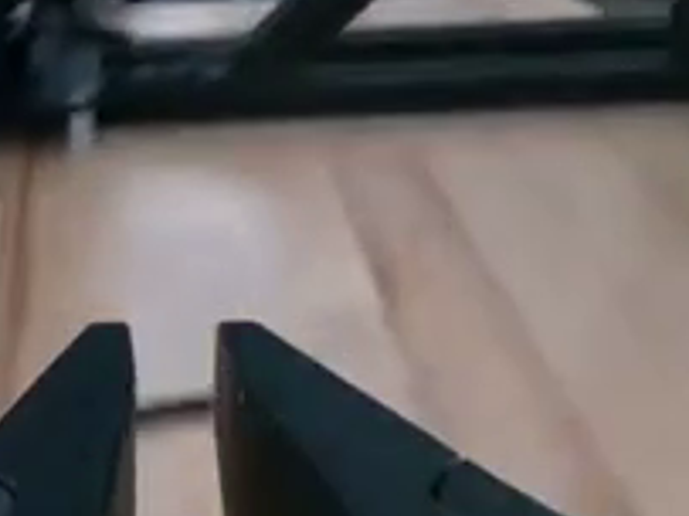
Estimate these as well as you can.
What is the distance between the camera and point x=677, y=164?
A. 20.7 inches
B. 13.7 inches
A. 20.7 inches
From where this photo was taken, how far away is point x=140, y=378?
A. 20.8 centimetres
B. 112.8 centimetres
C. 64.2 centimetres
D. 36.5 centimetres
D. 36.5 centimetres
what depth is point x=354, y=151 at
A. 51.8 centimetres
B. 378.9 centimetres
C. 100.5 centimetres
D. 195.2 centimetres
A. 51.8 centimetres
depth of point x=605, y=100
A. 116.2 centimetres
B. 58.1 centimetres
B. 58.1 centimetres
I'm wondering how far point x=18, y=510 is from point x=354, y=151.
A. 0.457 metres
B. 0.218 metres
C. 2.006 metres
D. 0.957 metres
A. 0.457 metres
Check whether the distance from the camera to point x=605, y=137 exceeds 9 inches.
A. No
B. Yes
B. Yes
